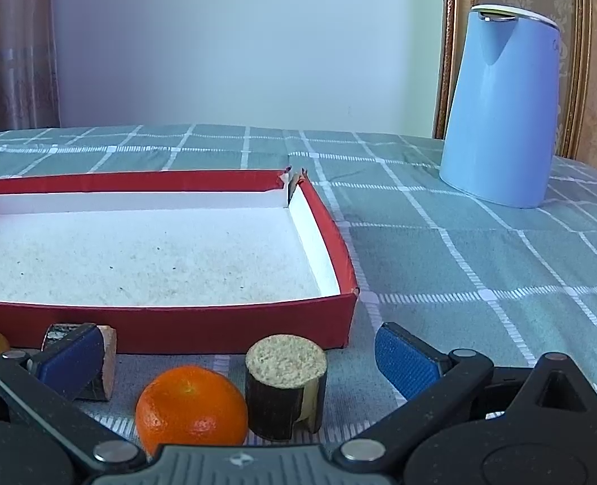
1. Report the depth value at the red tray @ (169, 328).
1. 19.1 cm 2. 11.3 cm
1.
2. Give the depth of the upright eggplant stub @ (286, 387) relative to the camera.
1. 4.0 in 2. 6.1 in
2.
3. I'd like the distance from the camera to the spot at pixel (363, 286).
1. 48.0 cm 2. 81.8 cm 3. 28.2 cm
3.
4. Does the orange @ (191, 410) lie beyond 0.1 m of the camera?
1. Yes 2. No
1.
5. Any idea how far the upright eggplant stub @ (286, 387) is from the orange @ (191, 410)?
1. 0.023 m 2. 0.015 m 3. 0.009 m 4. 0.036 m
4.
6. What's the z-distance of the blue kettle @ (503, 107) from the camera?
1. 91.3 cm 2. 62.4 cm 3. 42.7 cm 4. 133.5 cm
3.
